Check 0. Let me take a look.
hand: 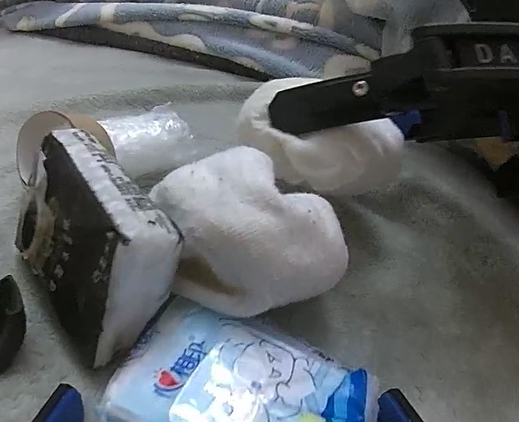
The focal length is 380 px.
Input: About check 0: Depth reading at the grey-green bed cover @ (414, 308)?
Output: about 14.9 cm
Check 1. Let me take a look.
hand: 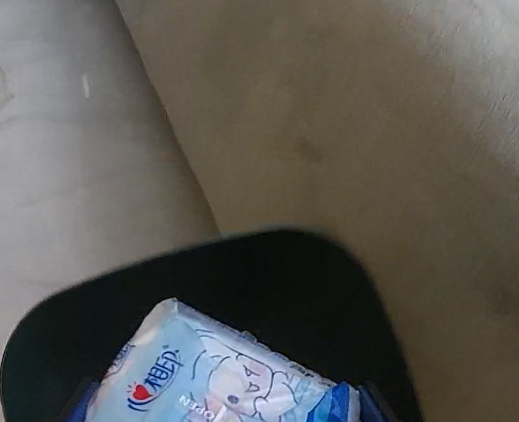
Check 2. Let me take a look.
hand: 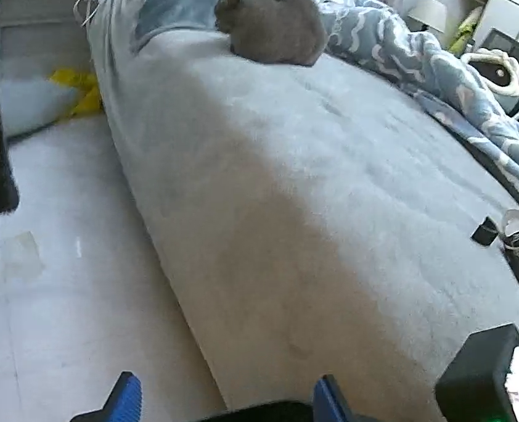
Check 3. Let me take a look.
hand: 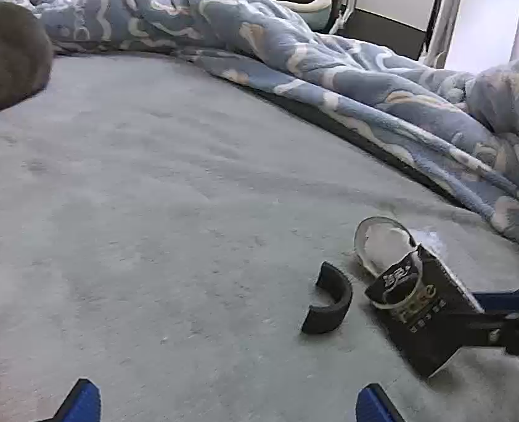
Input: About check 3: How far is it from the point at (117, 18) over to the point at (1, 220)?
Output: about 68.1 cm
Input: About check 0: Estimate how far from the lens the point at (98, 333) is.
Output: about 9.9 cm
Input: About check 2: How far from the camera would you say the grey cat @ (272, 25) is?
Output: about 65.8 cm
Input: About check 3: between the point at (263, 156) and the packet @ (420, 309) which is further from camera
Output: the point at (263, 156)
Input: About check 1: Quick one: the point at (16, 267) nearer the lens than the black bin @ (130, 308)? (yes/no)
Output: no
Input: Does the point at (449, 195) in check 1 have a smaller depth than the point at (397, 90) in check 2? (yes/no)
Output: yes
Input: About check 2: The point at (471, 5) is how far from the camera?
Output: about 237.0 cm
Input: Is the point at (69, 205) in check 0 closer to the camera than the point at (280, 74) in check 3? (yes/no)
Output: yes
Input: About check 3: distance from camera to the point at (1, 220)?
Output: about 25.9 cm
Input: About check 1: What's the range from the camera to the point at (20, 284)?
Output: about 41.5 cm
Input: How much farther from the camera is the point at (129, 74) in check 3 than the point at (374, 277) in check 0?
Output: 49.1 cm
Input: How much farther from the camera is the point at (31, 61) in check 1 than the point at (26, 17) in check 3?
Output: 11.1 cm
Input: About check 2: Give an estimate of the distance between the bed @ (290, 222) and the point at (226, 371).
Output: about 23.7 cm
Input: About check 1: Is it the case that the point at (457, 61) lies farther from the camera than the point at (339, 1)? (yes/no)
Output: no
